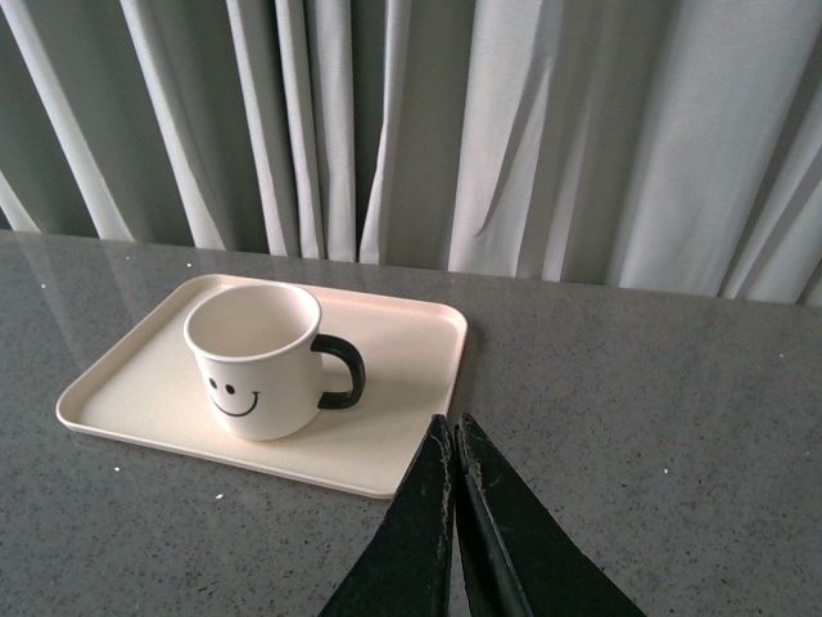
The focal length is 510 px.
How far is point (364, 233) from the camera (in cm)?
58.5
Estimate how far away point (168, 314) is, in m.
0.519
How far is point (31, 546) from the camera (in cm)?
31.4
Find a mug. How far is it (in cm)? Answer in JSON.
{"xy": [254, 341], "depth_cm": 41.4}
